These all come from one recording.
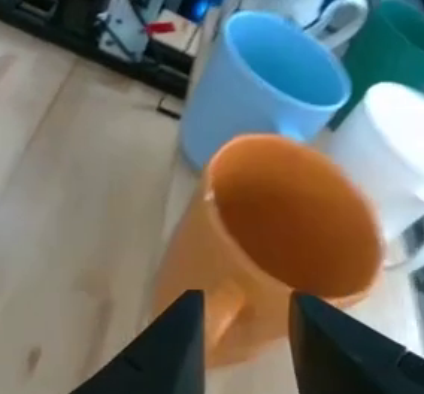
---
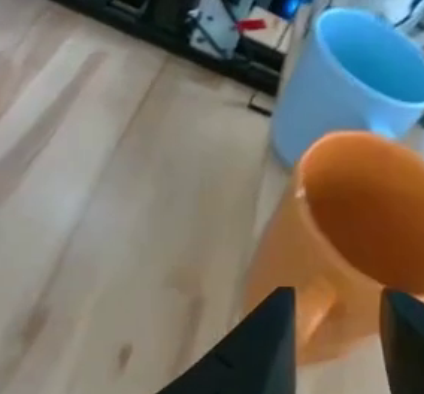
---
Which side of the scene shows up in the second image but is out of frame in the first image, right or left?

left

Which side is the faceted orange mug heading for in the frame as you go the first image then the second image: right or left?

right

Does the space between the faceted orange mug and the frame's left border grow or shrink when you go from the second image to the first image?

shrink

